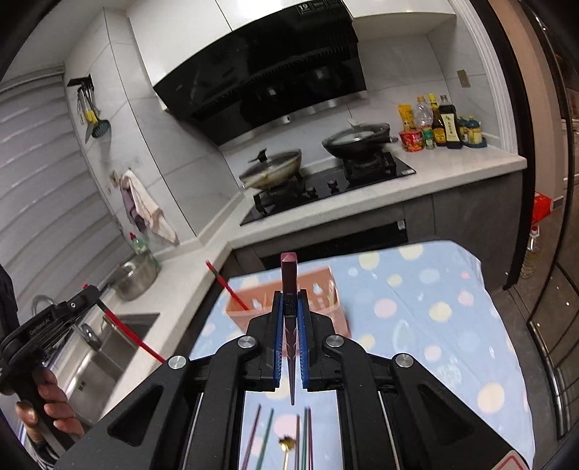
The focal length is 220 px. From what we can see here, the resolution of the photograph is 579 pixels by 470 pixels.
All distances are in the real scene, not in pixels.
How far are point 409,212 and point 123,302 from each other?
1263 millimetres

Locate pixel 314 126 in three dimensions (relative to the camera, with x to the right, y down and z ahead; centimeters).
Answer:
(13.0, -64.9, 112.6)

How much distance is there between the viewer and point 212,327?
55.4 cm

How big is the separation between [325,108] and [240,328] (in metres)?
1.10

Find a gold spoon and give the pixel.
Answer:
[287, 443]

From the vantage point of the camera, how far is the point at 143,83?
0.67m

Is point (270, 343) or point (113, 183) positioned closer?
point (270, 343)

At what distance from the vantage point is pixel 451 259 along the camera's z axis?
1.386 feet

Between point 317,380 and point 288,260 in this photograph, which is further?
point 288,260

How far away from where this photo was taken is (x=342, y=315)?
35.4 centimetres

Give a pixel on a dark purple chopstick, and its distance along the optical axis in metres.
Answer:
(288, 274), 0.104 metres

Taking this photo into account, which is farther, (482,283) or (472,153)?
(472,153)

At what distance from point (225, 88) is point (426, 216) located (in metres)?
0.97

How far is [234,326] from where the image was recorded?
526 millimetres

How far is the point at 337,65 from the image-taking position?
2.578ft

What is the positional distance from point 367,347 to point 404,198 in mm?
534

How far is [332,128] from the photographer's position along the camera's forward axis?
111.5cm

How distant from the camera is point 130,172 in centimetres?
75.5

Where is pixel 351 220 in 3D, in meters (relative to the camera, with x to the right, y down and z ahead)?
(0.215, -0.079, 0.770)

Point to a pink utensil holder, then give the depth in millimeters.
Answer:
(317, 285), 382 millimeters
